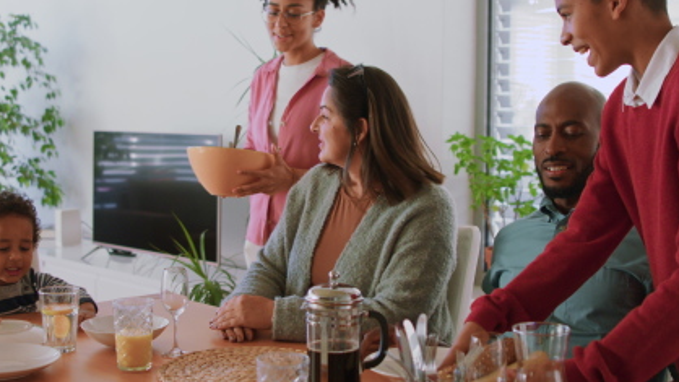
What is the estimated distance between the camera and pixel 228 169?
2.66 m

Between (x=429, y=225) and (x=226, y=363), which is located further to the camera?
(x=429, y=225)

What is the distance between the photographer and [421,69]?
359cm

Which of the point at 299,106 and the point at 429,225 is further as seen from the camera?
the point at 299,106

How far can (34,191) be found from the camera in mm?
5907

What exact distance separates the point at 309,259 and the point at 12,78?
4234 millimetres

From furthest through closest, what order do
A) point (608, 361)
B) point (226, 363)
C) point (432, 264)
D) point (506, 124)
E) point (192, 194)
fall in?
point (192, 194) > point (506, 124) > point (432, 264) > point (226, 363) > point (608, 361)

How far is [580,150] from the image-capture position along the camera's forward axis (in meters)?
2.19

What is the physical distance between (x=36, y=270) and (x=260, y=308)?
2.60 ft

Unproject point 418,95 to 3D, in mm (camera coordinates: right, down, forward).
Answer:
(292, -356, 3619)

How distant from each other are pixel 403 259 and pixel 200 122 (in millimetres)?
2625

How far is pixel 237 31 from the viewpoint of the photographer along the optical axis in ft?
14.3

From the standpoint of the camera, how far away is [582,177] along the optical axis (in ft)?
7.21

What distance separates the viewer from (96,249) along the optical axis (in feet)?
16.4

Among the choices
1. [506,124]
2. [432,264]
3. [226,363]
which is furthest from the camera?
[506,124]

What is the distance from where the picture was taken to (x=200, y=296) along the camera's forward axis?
3.59 m

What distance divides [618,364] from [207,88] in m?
3.40

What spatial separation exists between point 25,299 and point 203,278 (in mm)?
1360

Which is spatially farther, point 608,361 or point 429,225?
point 429,225

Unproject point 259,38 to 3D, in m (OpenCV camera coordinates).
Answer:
(-0.35, -0.67, 4.23)

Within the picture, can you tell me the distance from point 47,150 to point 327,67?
3.11 metres

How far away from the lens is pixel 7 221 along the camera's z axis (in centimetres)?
229

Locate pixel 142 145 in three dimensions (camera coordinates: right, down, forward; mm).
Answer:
(-949, -219, 4647)
